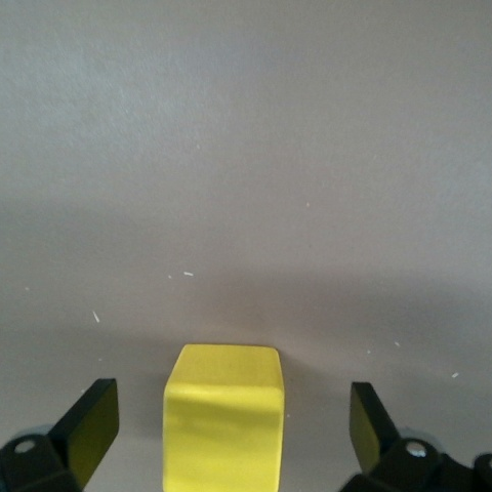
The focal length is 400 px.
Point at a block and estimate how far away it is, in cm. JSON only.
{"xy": [223, 395], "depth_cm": 16.3}
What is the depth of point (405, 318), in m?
0.21
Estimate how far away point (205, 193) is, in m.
0.20
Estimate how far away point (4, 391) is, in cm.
21.0
